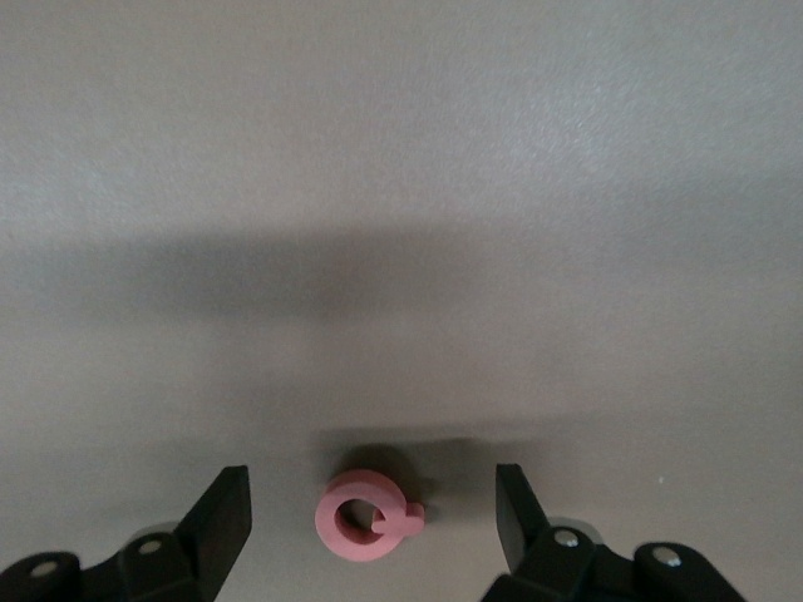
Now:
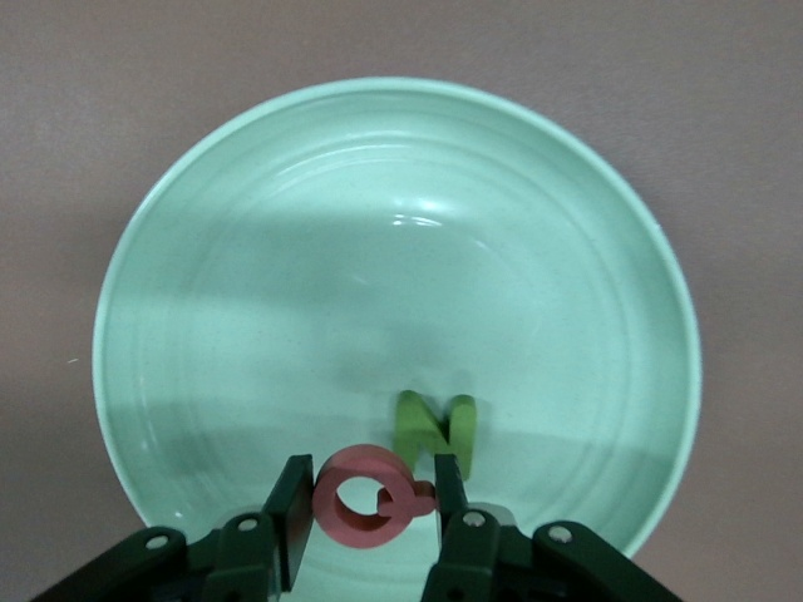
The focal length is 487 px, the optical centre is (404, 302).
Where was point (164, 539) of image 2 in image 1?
on the gripper
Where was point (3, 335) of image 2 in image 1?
[747, 344]
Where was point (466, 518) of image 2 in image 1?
on the gripper
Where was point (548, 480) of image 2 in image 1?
out of view
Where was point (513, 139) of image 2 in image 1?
out of view
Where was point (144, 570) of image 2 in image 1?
on the gripper
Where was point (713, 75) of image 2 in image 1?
out of view
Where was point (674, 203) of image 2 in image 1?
out of view
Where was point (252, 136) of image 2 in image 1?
out of view
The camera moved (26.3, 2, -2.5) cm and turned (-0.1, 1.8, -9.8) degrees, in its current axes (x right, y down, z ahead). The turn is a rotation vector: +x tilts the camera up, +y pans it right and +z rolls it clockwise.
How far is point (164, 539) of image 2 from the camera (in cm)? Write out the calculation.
Match in image 1: it moves with the camera, so can't triangulate
Depth by eye ≈ 10.7 cm
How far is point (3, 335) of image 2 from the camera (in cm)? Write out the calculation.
Match in image 1: (747, 344)
Lens distortion: small
Without the rotation = (747, 344) rotated by (0.1, -1.8, 9.8) degrees = (713, 398)
Disparity in x = 713 − 3 = 710 px
Pixels from centre = 713 − 404 = 309 px
Depth = (focal length × move right − pixels from centre × move ahead) / disparity = (487 × 26.3 − 309 × (-2.5)) / 710 = (12808.1 − (-772.5)) / 710 = 13580.6 / 710 = 19.1 cm
